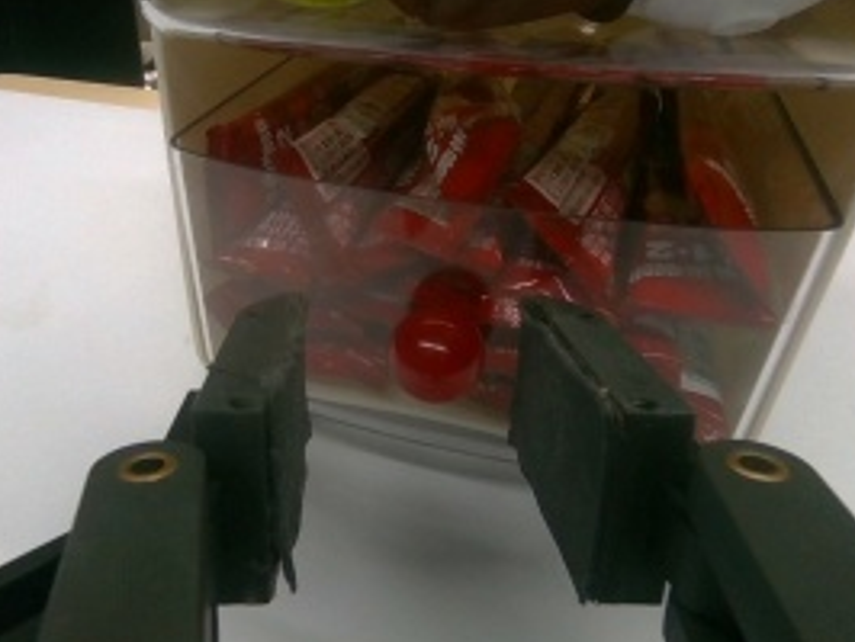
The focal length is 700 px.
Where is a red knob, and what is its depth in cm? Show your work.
Location: (438, 338)
Edges: (438, 312), (438, 402)
Apparent size = 402 - 312 = 90 px
Real size ~ 1.3 cm
Distance from the camera = focal length * real size / apparent size = 700 * 1.3 / 90 = 10.1 cm
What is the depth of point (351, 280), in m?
0.14
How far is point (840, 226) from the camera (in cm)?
11.3
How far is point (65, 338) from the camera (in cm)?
22.2
